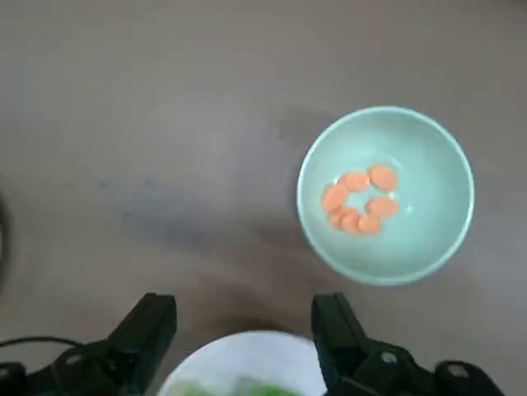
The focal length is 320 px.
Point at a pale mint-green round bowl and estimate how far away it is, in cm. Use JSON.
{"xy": [416, 241], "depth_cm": 24.8}
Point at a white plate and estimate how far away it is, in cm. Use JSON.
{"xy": [272, 358], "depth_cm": 26.7}
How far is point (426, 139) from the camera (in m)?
0.231
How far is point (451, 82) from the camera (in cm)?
27.0
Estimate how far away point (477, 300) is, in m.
0.271
